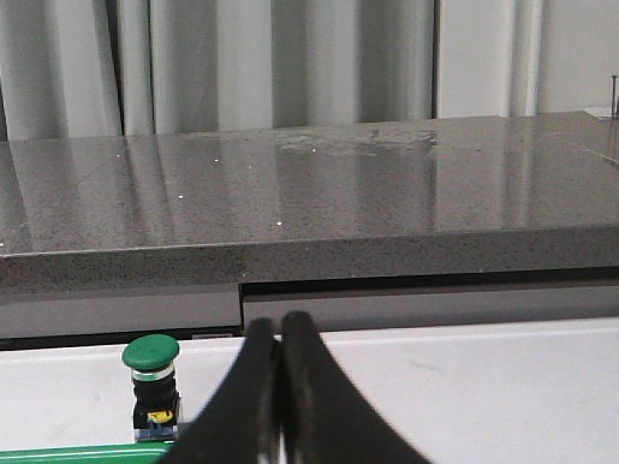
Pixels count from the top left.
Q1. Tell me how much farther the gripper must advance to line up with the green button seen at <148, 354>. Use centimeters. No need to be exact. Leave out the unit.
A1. 24

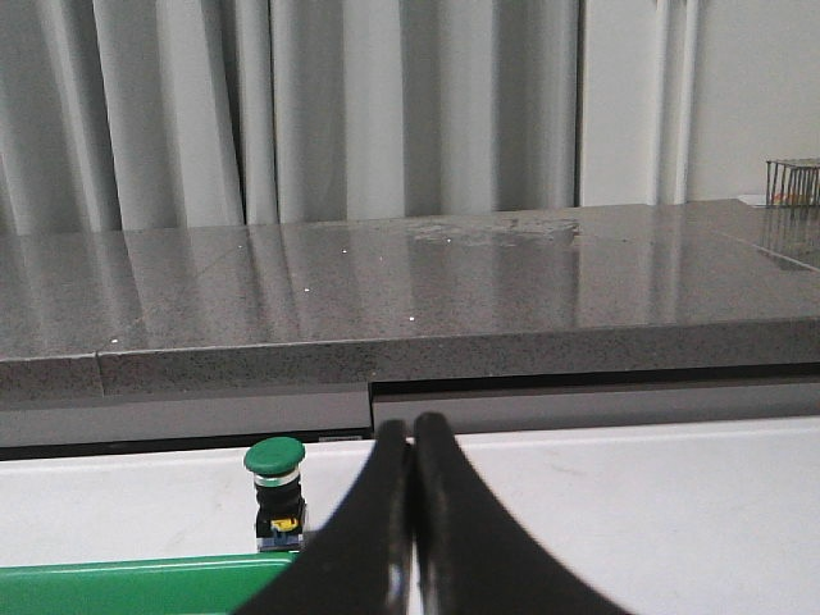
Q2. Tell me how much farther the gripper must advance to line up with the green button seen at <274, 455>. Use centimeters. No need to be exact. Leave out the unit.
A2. 24

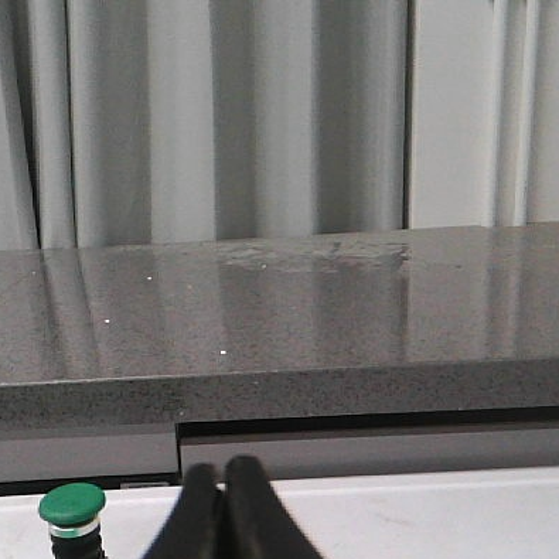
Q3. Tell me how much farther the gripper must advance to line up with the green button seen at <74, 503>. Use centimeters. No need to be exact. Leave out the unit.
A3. 24

